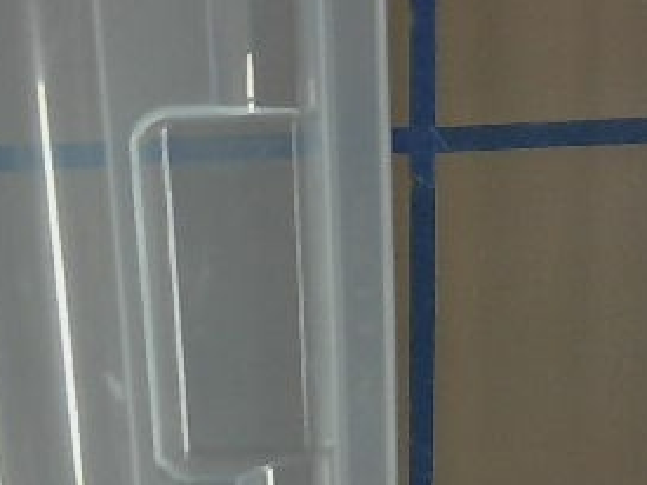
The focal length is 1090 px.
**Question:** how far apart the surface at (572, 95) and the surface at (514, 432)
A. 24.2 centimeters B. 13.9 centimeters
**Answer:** B

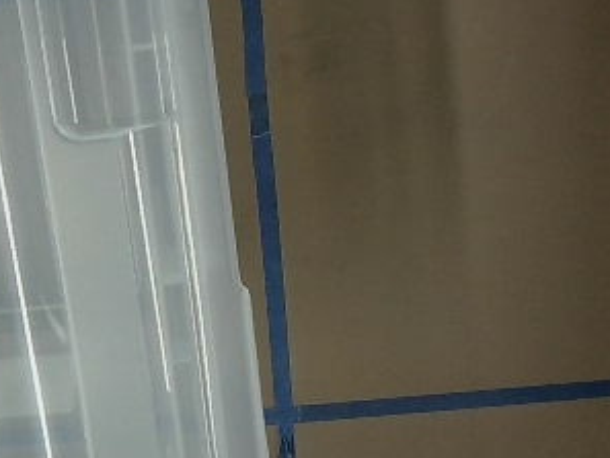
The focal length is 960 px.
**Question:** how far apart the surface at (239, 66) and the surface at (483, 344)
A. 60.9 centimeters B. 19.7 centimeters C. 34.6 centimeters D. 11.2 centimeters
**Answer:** B

